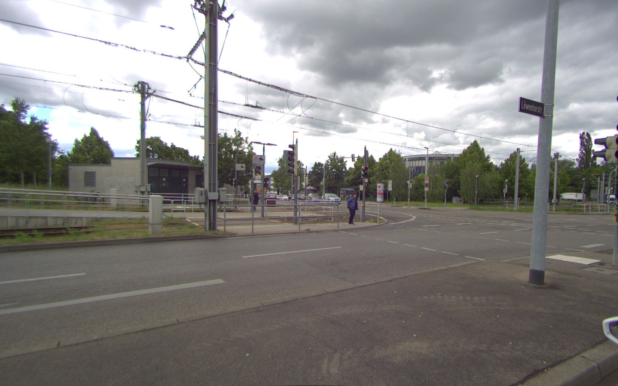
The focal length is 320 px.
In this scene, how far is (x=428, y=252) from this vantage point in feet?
26.7

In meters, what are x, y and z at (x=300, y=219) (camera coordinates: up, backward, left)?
(-1.16, -15.52, 0.52)

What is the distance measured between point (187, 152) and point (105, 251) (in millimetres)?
57306

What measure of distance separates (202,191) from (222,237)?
2095 mm

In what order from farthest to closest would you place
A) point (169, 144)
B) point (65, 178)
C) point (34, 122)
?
point (169, 144) > point (65, 178) > point (34, 122)

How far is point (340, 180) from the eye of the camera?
76.2m

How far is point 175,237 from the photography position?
9.65 meters

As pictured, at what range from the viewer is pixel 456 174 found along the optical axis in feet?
209

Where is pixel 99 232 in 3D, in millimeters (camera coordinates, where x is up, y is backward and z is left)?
(-1088, -9690, 6464)

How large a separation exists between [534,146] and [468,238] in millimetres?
6530

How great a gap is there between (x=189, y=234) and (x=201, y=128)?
11.8 feet

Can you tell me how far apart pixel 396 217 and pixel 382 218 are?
5.94ft

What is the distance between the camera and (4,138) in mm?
25344

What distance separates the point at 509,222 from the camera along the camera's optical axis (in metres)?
17.5

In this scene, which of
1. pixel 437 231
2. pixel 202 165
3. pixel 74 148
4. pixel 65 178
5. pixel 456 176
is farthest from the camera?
pixel 456 176

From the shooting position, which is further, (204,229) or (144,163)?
(144,163)

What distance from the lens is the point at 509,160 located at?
68016 mm

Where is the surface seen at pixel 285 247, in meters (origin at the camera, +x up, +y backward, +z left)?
(-1.33, -8.48, 0.71)

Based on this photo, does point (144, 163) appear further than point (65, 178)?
No

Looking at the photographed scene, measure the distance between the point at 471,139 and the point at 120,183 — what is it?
64.9 m

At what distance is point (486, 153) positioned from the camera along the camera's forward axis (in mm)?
65628

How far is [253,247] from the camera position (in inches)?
325
